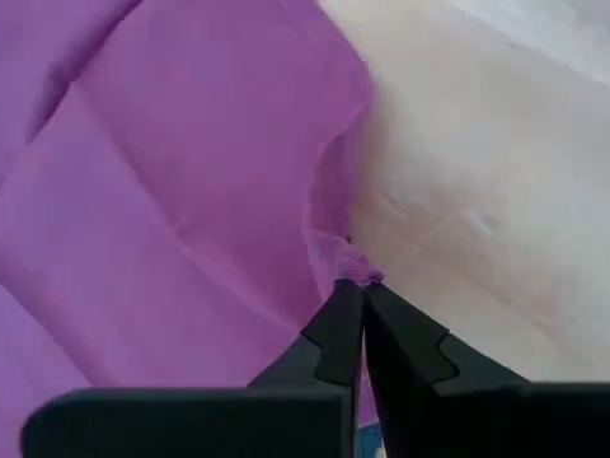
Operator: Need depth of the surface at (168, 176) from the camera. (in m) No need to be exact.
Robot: Close to 0.21 m.
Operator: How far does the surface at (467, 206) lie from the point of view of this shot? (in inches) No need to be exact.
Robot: About 6 in from the camera.
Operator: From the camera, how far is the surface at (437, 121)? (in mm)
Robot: The depth is 163 mm.
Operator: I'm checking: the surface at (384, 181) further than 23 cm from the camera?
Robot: No
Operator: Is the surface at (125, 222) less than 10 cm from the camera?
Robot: No
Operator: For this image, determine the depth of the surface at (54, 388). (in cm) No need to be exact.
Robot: About 24 cm.
